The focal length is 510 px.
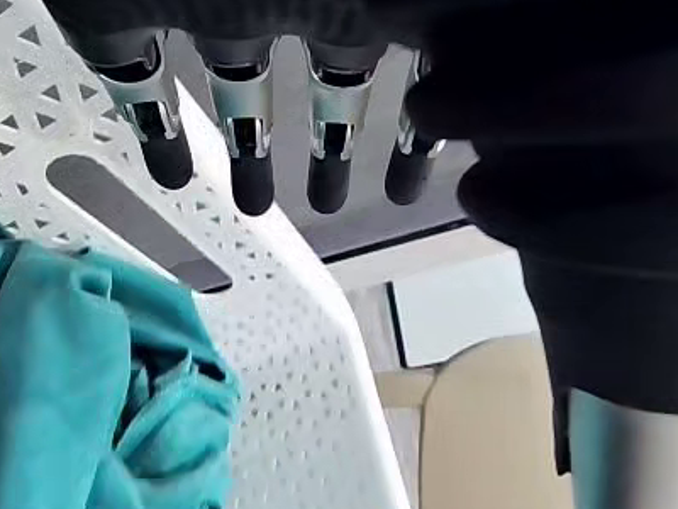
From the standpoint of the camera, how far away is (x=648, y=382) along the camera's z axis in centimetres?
7.1

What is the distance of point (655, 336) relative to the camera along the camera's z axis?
2.55 inches

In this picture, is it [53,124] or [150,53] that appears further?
[53,124]

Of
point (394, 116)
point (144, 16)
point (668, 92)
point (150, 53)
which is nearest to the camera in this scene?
point (668, 92)

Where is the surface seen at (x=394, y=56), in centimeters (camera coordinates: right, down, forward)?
(3.4, -11.9, 31.4)

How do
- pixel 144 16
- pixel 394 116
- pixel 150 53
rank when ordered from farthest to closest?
pixel 394 116
pixel 150 53
pixel 144 16

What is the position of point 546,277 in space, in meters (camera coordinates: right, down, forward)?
(0.028, 0.003, 0.068)

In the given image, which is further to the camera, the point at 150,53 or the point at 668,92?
the point at 150,53

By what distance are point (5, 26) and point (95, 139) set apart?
44mm

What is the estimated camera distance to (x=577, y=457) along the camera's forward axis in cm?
9.0

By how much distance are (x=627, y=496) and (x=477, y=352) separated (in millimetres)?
207

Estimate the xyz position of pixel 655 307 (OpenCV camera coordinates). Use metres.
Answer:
(0.039, 0.007, 0.062)

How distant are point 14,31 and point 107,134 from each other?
42 mm

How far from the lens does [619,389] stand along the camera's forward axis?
0.242 feet

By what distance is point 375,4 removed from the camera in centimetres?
6.2

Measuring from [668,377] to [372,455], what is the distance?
18.0 cm

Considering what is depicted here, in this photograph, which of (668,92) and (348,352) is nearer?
(668,92)

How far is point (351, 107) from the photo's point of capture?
0.432ft

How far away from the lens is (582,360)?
0.245ft

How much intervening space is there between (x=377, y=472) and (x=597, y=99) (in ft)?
0.684

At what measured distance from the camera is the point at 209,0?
7.4 centimetres

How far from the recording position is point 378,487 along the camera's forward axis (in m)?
0.224
